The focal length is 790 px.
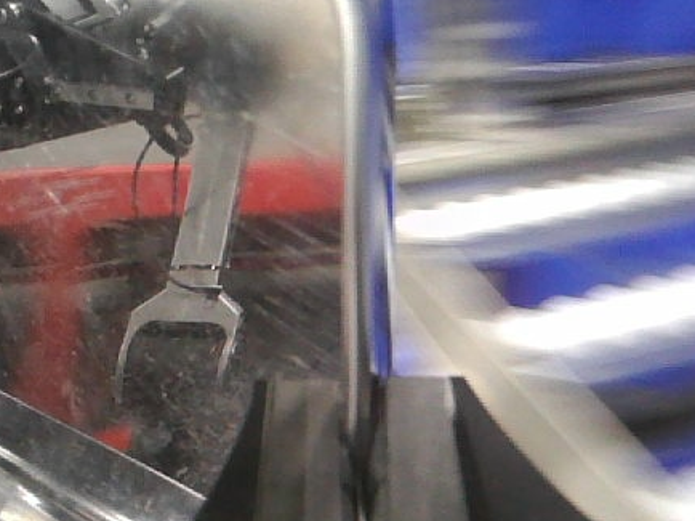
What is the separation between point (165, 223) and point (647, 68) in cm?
78.0

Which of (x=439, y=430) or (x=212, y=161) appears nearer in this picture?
(x=439, y=430)

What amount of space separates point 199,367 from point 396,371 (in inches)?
13.89

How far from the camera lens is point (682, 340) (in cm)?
52.7

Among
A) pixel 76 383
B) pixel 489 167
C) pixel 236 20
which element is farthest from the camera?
pixel 489 167

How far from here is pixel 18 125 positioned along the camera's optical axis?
18.9 centimetres

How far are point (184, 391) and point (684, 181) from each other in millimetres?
648

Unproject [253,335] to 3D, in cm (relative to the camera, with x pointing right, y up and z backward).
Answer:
(-2.0, -1.6, -17.0)

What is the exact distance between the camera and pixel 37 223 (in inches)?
7.90

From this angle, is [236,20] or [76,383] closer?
[236,20]

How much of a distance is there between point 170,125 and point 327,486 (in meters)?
0.093

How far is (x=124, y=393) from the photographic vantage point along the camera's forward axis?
0.205m

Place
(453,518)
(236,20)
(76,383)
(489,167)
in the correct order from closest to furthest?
(453,518)
(236,20)
(76,383)
(489,167)

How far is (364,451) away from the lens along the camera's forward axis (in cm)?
9.9

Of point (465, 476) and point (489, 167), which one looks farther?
point (489, 167)

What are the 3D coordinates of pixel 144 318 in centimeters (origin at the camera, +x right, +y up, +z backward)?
(-4.8, -1.4, -19.0)

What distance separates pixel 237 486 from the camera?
0.298 ft

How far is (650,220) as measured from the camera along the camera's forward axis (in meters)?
0.670

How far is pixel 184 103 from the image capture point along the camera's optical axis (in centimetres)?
15.4

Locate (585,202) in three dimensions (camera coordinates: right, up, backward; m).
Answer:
(0.206, 0.050, -0.685)

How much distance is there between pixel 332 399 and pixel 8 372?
15.7 cm

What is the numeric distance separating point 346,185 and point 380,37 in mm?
20

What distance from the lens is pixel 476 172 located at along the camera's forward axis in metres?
0.729
